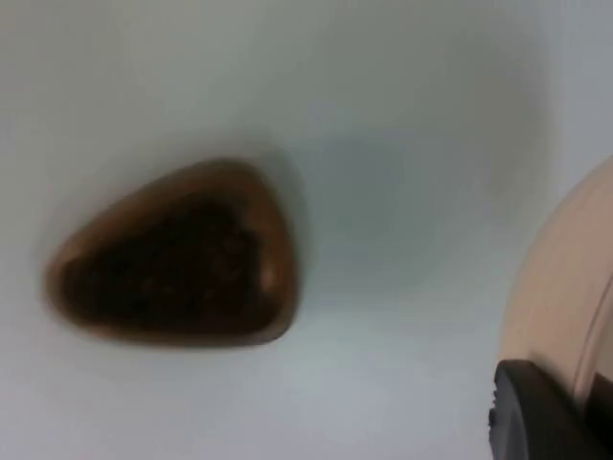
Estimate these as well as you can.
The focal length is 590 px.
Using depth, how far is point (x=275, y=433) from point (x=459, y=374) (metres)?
about 0.090 metres
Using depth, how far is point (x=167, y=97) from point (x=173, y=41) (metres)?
about 0.021 metres
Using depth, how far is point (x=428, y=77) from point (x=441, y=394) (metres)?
about 0.144 metres
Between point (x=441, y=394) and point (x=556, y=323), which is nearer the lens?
point (x=556, y=323)
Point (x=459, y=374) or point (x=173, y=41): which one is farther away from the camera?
point (x=459, y=374)
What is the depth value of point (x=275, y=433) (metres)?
about 0.260 metres
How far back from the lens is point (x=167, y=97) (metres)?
about 0.230 metres
